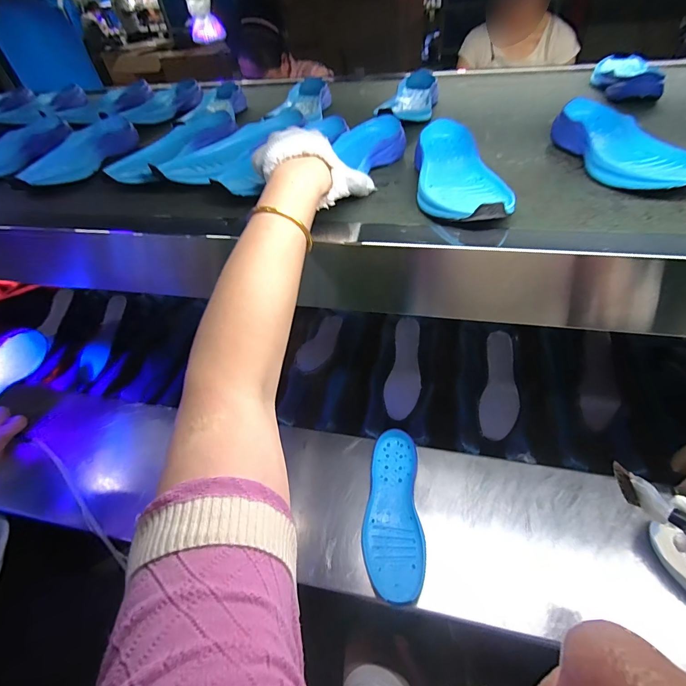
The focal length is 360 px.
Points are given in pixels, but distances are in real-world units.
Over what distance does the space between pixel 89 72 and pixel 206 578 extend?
185.5 centimetres

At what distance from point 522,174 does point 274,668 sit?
53.2 centimetres

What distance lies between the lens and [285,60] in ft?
4.245

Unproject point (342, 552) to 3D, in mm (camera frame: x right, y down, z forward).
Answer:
(2, 319, 567)

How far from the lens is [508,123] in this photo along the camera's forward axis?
59.1 cm

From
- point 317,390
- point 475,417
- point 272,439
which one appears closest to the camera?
point 272,439

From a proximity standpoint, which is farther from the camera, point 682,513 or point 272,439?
point 682,513

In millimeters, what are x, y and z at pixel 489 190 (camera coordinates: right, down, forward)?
(169, -175, 398)

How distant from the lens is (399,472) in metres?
0.611

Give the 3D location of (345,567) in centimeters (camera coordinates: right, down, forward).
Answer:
(0.7, 33.2, 54.9)

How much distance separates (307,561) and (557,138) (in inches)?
28.52

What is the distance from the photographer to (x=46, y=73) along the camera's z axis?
1.263 m

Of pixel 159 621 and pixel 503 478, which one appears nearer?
pixel 159 621

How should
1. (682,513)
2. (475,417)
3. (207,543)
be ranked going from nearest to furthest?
(207,543) < (682,513) < (475,417)

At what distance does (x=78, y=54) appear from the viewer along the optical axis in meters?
1.313

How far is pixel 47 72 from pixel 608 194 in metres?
1.752

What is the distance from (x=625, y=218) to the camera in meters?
0.355

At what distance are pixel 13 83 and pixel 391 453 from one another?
65.26 inches

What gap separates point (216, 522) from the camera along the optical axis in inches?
7.14

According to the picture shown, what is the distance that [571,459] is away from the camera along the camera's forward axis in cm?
65.1

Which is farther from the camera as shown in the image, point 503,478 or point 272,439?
point 503,478

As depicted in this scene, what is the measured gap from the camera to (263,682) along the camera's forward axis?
0.146 metres

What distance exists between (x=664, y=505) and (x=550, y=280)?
0.464 m
